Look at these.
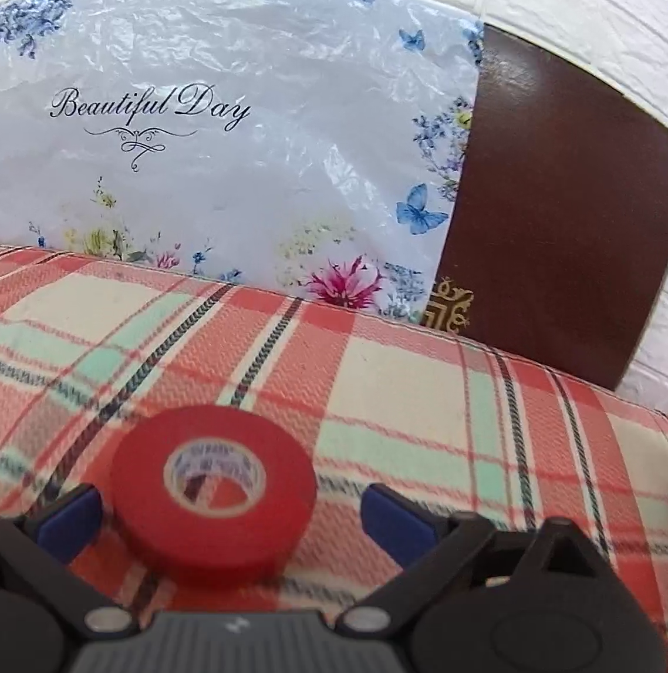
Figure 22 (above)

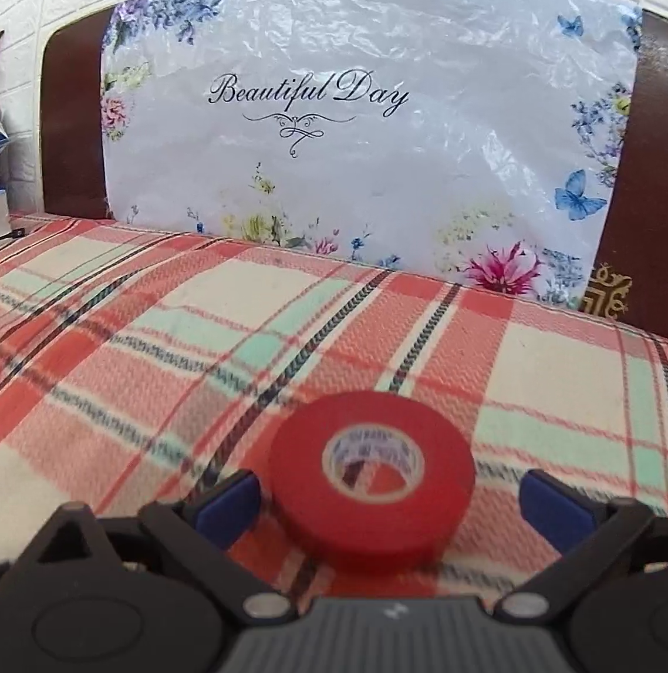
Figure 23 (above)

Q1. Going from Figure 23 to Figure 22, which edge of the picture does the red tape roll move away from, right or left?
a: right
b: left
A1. a: right

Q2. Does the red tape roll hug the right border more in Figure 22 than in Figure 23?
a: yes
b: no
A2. b: no

